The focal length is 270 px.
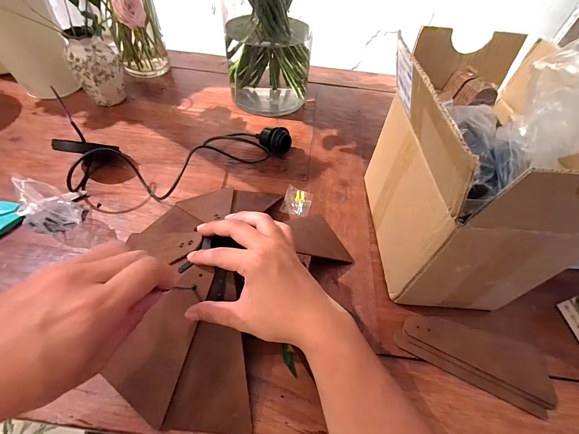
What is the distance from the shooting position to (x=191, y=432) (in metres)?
0.283

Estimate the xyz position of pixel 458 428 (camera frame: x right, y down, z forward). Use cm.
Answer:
(18.6, 23.4, 30.4)

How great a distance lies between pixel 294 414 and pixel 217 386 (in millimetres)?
90

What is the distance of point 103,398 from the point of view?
0.302 meters

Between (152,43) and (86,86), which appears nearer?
(86,86)

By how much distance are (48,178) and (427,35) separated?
648 millimetres

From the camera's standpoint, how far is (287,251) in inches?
11.25

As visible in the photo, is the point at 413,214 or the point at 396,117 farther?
the point at 396,117

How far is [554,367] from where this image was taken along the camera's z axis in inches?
13.65

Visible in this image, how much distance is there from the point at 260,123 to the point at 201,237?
1.325 ft

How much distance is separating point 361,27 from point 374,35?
7.6 centimetres

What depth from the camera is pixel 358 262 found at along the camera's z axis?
42.1 centimetres

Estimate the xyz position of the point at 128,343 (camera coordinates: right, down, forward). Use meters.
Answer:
(-0.175, 0.138, 0.298)

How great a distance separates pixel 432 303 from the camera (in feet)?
1.183

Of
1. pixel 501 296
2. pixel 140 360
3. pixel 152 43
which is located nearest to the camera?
pixel 140 360

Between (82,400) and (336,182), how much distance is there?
0.472 meters

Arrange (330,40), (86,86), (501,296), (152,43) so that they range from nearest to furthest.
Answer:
(501,296), (86,86), (152,43), (330,40)

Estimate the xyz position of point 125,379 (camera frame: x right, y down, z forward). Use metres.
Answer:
(-0.177, 0.176, 0.296)

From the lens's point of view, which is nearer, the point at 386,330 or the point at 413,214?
the point at 413,214

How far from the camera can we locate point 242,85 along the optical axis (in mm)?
755

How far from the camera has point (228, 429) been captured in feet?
0.936

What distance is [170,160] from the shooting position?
545 millimetres

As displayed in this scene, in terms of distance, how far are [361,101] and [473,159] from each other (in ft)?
1.894
